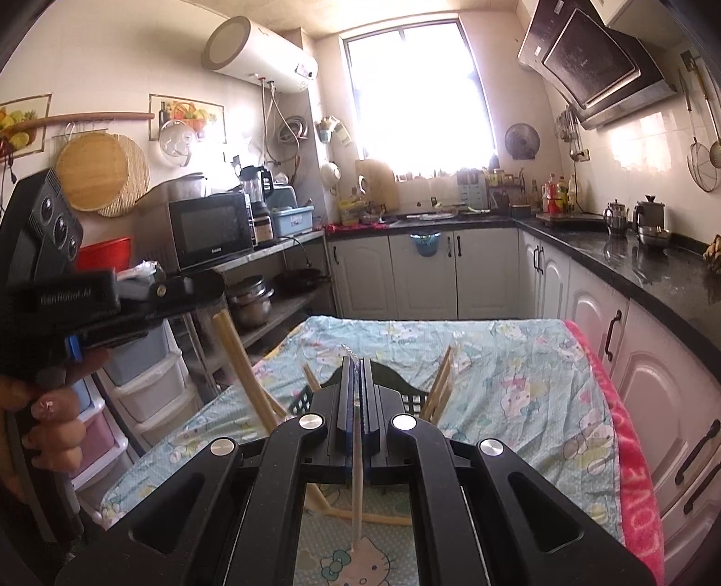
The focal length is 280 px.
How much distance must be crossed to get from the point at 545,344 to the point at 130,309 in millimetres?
682

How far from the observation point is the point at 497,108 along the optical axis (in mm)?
1680

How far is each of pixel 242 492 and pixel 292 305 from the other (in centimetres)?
153.3

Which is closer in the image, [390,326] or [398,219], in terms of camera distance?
[390,326]

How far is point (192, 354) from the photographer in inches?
40.75

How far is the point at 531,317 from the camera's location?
1310 millimetres

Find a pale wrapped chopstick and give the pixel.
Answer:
[356,482]

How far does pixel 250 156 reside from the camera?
5.501 feet

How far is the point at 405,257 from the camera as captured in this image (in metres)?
1.768

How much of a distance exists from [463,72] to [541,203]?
1287 millimetres

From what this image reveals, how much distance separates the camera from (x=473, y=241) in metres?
1.593

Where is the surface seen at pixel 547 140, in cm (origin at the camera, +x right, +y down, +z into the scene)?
(144.8, -117.7, 158.7)

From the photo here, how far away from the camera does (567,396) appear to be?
35.9cm

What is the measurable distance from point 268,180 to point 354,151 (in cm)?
109.0

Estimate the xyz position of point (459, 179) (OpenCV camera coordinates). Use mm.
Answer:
(775, -882, 1984)

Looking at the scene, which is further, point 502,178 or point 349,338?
point 502,178

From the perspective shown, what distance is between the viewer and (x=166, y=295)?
0.397ft

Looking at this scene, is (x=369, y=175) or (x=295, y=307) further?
(x=369, y=175)
